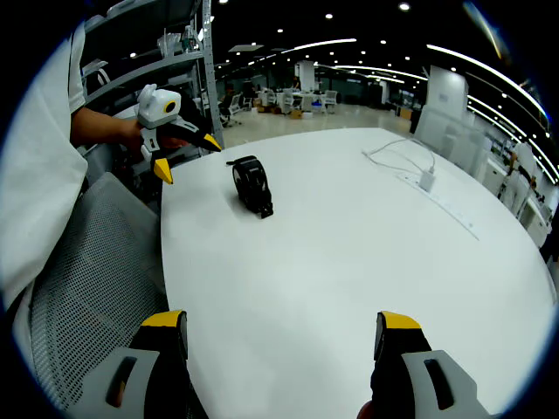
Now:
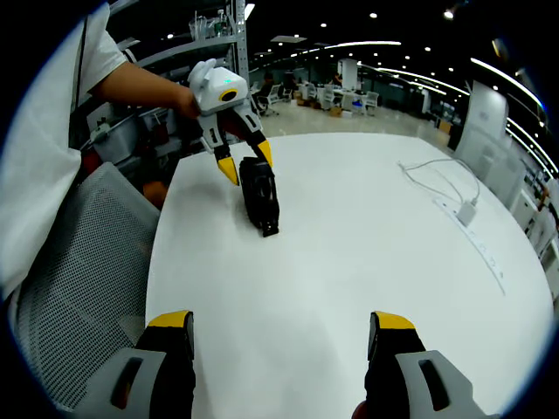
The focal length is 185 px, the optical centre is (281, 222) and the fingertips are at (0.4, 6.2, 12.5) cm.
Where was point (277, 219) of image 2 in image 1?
[271, 203]
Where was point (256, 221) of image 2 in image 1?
[253, 207]
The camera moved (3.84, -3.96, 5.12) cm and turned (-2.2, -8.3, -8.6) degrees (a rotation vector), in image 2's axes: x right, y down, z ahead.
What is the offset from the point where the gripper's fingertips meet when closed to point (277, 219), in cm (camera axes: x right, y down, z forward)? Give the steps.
Same point in image 1: (271, 203)
Lens distortion: small
Corrected for the turn = (271, 203) rotated by (2.2, 8.3, 8.6) degrees = (301, 196)
Disparity in x = 301 − 277 = 24 px
Pixels from centre = 301 − 281 = 20 px
Depth = (focal length × move right − pixels from centre × move ahead) ÷ disparity = (185 × 3.84 − 20 × 5.12) ÷ 24 = (710.4 − 102.4) ÷ 24 = 608 ÷ 24 = 25.3 cm
Right of the camera = (x − centre x) × depth ÷ focal length = (277 − 281) × 25.3 ÷ 185 = -0.5 cm
Down from the camera = (y − centre y) × depth ÷ focal length = (219 − 222) × 25.3 ÷ 185 = -0.4 cm
Offset = (right, down, depth) − fingertips = (-0.5, -0.4, 25.3) − (0.4, 6.2, 12.5) = (-0.9, -6.6, 12.8) cm
Between the fingers? no
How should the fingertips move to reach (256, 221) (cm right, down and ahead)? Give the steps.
Same point in image 1: (253, 207)
Lens distortion: small
Corrected for the turn = (253, 207) rotated by (2.2, 8.3, 8.6) degrees = (283, 198)
Disparity in x = 283 − 256 = 27 px
Pixels from centre = 283 − 281 = 2 px
Depth = (focal length × move right − pixels from centre × move ahead) ÷ disparity = (185 × 3.84 − 2 × 5.12) ÷ 27 = (710.4 − 10.24) ÷ 27 = 700.16 ÷ 27 = 25.9 cm
Right of the camera = (x − centre x) × depth ÷ focal length = (256 − 281) × 25.9 ÷ 185 = -3.5 cm
Down from the camera = (y − centre y) × depth ÷ focal length = (221 − 222) × 25.9 ÷ 185 = -0.1 cm
Offset = (right, down, depth) − fingertips = (-3.5, -0.1, 25.9) − (0.4, 6.2, 12.5) = (-3.9, -6.3, 13.4) cm
Between the fingers? no
